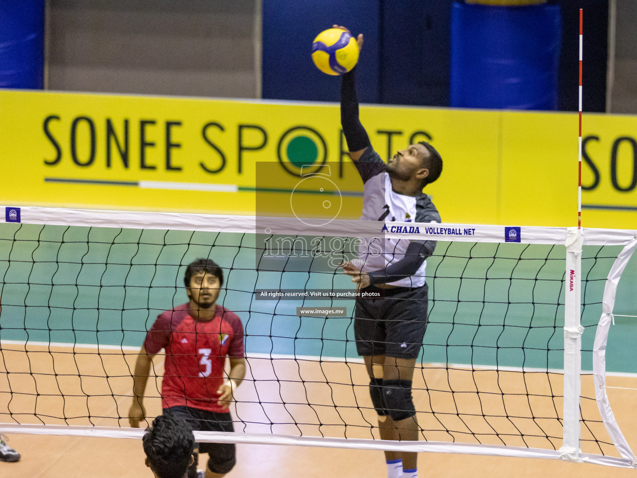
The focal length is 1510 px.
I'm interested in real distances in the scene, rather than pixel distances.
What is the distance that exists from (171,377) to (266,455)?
143cm

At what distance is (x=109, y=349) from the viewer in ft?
41.7

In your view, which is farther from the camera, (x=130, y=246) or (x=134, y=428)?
(x=130, y=246)

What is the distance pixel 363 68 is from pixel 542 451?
1930 centimetres

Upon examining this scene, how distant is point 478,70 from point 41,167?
6.34 m

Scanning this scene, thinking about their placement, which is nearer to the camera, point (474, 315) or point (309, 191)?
point (474, 315)

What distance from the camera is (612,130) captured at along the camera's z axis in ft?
66.3

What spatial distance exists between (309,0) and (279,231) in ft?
61.5

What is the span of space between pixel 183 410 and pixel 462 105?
14.2 metres

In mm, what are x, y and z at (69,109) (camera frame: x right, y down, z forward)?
(-3513, -1819, 21254)

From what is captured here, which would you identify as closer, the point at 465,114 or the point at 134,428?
the point at 134,428

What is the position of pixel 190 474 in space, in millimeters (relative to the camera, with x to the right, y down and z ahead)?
(-678, 1245, 7989)

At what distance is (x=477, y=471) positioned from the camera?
8.99 m

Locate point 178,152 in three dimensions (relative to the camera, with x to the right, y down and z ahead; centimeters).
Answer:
(-197, -122, 2127)

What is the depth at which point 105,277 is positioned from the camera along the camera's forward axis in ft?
55.1

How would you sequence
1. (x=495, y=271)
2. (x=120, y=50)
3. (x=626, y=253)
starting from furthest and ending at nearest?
(x=120, y=50) → (x=495, y=271) → (x=626, y=253)

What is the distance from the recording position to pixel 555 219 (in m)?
20.5

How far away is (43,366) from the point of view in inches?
469

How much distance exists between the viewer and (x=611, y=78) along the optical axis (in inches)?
956

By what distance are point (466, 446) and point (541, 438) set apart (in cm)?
224

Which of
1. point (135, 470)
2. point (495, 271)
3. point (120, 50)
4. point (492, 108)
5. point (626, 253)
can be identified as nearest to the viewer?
point (626, 253)

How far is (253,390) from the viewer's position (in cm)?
1097

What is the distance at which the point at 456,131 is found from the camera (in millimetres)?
20545
